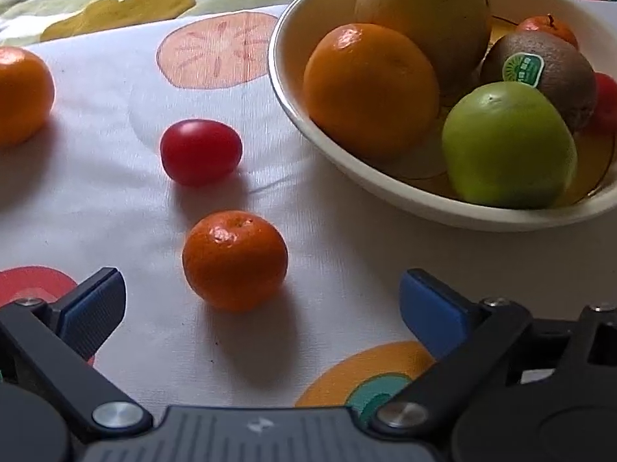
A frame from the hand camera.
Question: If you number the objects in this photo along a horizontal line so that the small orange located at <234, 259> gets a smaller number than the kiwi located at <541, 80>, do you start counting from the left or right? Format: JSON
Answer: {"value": "left"}

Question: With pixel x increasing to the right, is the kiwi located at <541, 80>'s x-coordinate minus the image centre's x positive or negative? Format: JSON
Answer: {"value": "positive"}

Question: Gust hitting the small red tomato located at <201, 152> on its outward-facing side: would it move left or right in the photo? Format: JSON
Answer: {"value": "right"}

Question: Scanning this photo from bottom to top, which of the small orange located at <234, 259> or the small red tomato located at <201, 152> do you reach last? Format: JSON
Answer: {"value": "the small red tomato"}

